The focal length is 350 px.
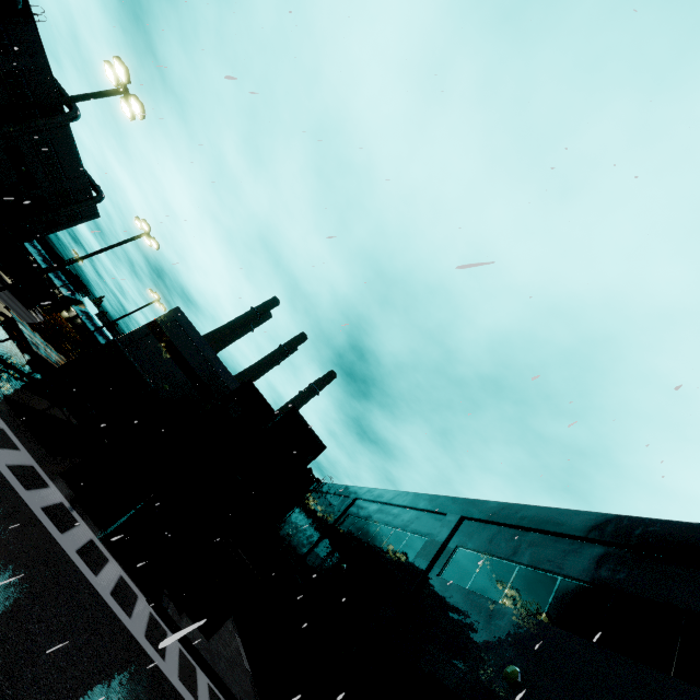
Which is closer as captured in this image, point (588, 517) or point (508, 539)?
point (588, 517)

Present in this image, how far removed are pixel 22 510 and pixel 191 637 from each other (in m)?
6.97

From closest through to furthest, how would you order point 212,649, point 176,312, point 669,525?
point 669,525, point 212,649, point 176,312

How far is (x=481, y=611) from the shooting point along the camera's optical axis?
1108 cm

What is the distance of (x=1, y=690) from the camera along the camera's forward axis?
14.3ft

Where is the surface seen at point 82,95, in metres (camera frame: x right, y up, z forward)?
(-10.85, 10.31, 14.20)

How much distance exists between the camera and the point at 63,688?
17.4ft

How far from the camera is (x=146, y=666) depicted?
798 centimetres

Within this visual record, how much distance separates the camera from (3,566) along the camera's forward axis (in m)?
6.05

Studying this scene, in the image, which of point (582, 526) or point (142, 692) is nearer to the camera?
point (142, 692)

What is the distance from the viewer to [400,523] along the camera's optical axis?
1858 cm

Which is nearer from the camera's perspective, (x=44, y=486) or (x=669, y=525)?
(x=669, y=525)

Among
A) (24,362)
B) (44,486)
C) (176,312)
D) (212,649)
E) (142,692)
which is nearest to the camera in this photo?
(142,692)

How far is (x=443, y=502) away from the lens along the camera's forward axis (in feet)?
56.5

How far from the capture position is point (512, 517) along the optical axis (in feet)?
43.8

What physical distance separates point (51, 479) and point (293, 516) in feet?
75.3

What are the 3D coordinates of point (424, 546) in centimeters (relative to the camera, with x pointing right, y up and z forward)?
(328, -859, 1531)

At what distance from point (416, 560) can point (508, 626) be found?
515cm

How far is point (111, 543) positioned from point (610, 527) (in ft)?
50.9

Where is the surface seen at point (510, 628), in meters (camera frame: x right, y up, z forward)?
(4.60, -8.00, 10.05)

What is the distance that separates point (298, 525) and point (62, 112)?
1964 inches

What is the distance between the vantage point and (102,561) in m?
9.99

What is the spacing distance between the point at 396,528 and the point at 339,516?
6.71m
